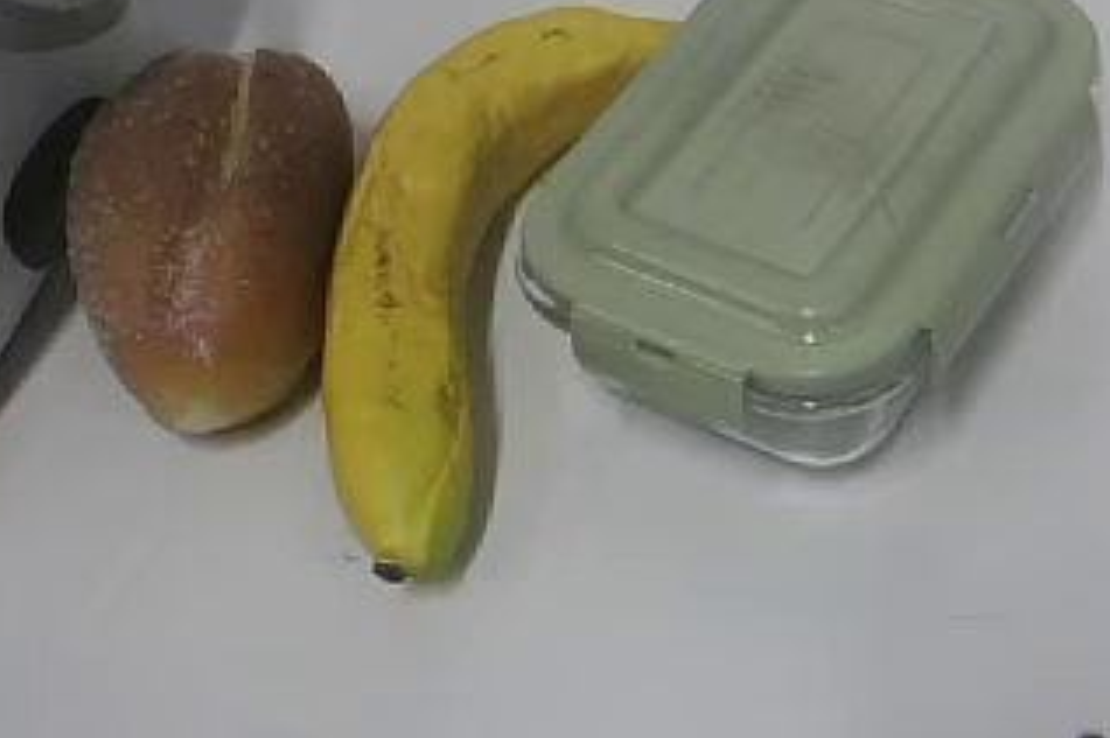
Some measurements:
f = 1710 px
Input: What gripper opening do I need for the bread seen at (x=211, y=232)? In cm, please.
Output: 6.2
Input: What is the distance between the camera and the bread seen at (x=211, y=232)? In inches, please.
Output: 16.2
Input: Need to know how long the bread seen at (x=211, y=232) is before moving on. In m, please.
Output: 0.097
